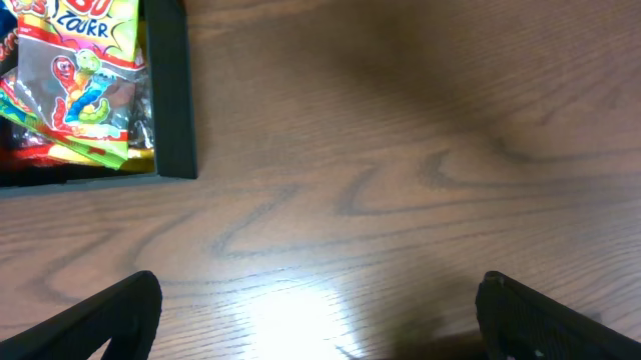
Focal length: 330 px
**Question:** How far is the Haribo bag located at (81, 63) beyond where the jaws currently end, along the gripper axis? I need it in inches.
**Answer:** 8.0

**Question:** Which horizontal and vertical shift centers the end effector on the Haribo bag located at (81, 63)? I need it in inches. Count left and down as positive.
**Answer:** (7.6, -1.9)

